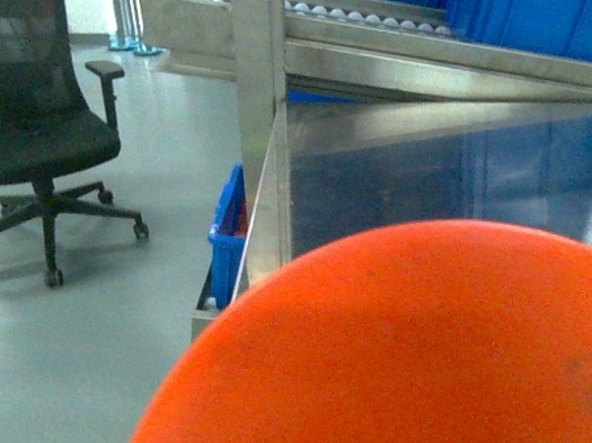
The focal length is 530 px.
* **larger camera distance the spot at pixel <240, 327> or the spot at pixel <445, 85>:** the spot at pixel <445, 85>
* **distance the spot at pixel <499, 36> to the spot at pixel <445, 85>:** 14.0 centimeters
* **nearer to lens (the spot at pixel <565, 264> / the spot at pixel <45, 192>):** the spot at pixel <565, 264>
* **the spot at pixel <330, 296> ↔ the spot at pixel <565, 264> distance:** 3.4 centimeters
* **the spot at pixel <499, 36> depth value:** 77.9 centimeters
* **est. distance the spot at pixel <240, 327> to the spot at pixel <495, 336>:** 3.4 centimeters
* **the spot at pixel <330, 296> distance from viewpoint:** 7.2 centimeters
